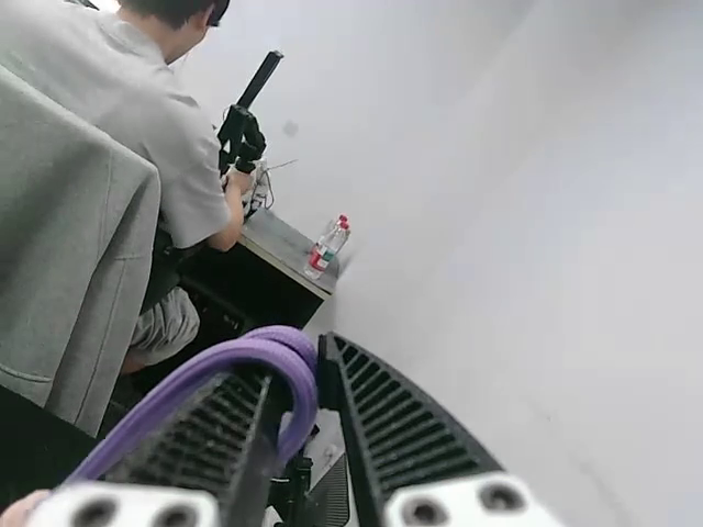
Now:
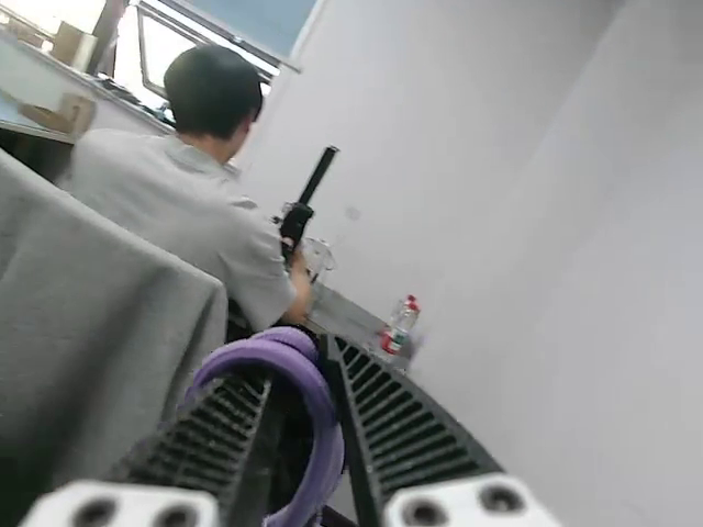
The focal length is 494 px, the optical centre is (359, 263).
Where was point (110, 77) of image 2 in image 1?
out of view
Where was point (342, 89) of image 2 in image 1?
out of view
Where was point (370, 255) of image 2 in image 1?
[306, 173]
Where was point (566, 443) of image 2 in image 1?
[478, 350]
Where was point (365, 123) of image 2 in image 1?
[308, 31]
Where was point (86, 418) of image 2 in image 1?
[5, 299]
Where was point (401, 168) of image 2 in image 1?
[343, 85]
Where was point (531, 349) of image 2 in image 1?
[454, 270]
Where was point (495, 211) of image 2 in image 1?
[433, 139]
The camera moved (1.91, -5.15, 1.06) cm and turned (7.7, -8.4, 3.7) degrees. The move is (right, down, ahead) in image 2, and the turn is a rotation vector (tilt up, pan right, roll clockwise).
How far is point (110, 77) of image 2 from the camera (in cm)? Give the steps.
Match in image 1: out of view, so can't triangulate
Estimated depth ≈ 229.9 cm
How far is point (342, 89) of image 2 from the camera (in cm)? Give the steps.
Match in image 1: out of view, so can't triangulate
Estimated depth ≈ 193.3 cm
